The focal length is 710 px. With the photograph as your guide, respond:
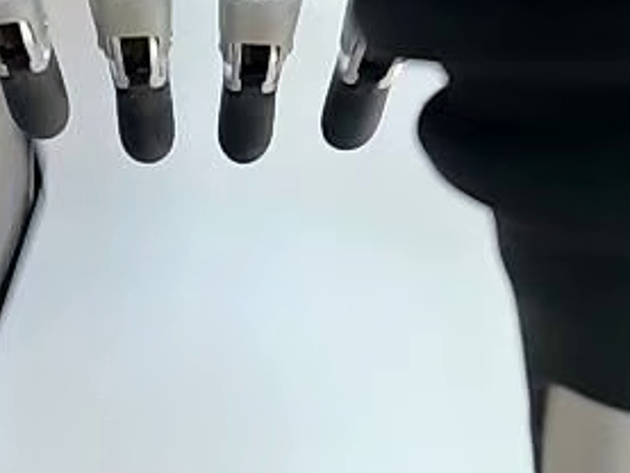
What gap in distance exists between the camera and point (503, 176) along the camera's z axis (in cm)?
7.2

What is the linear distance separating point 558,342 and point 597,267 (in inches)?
0.50

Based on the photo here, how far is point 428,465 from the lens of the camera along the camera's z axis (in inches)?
55.84

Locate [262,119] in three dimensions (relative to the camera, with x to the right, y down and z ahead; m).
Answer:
(-0.013, -0.028, 0.177)

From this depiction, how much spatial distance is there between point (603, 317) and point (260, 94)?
11.0 cm

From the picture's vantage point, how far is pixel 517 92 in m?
0.066

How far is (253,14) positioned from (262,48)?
1.3 centimetres

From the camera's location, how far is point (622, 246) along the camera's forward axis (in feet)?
0.230

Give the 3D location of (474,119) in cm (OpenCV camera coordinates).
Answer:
(1.5, -1.1, 7.2)

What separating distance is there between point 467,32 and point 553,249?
0.079 feet

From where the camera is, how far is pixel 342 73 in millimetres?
169

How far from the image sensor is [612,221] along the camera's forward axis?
68 mm

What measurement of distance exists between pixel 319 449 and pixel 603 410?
1.401 meters

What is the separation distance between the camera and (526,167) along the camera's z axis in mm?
70

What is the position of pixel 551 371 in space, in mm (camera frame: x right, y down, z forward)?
(27, 16, 86)

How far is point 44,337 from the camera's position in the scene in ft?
5.054

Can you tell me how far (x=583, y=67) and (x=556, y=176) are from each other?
0.036 ft

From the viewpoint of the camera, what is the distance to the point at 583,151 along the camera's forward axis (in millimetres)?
66
